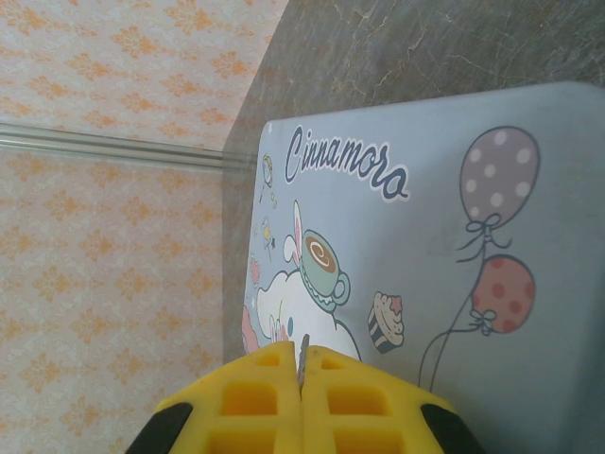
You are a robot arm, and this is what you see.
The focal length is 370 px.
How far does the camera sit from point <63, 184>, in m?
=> Point <63, 184> sits about 0.677 metres away.
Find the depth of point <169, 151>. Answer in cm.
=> The camera is 74.5 centimetres from point <169, 151>.
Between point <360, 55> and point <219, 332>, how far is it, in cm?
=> Approximately 59.9 centimetres.
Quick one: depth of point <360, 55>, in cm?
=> Point <360, 55> sits about 25.6 centimetres away.
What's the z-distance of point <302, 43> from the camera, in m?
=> Looks like 0.361 metres.
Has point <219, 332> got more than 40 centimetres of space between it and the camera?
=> yes
